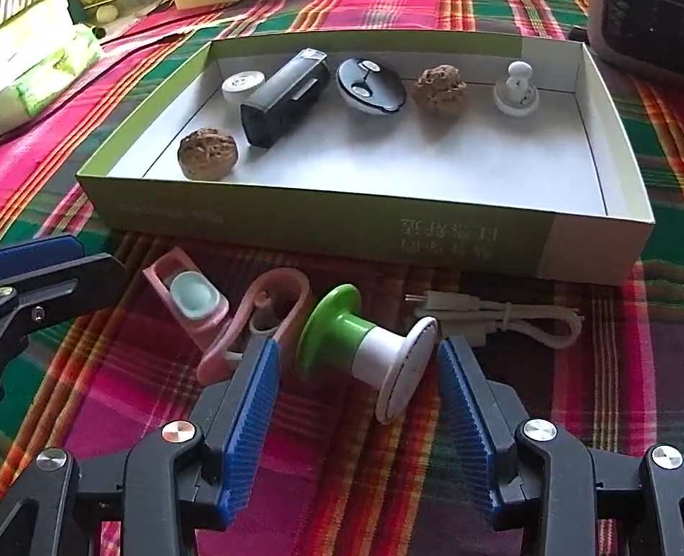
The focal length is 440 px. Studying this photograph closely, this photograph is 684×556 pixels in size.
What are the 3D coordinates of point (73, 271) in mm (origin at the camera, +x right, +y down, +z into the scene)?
(-88, 0, 127)

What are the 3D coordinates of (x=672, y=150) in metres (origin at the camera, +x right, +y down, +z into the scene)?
(0.182, -0.066, 0.187)

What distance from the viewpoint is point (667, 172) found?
17.8cm

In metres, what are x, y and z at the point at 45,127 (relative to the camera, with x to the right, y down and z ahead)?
(-0.260, -0.123, 0.307)

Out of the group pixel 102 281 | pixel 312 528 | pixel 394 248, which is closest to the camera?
pixel 312 528

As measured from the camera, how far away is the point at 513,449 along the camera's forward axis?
73 mm

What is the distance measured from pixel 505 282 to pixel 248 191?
0.100 metres

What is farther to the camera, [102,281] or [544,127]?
[544,127]

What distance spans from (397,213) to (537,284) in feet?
0.197

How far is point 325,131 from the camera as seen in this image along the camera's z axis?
227 mm

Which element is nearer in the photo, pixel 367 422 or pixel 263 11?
pixel 367 422

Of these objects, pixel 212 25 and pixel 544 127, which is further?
pixel 212 25

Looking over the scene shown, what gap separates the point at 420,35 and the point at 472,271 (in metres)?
0.150

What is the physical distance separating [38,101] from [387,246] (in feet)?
1.187

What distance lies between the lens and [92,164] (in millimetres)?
185

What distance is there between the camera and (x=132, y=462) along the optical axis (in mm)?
70

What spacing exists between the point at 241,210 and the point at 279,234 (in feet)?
0.058

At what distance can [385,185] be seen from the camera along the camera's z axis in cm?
19.6

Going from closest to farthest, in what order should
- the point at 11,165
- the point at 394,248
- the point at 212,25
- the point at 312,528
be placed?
the point at 312,528 < the point at 394,248 < the point at 11,165 < the point at 212,25

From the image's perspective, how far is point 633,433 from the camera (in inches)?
4.50

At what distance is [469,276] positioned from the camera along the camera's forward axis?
0.161m

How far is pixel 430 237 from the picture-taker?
5.90 inches

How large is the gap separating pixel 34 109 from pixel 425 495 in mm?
417
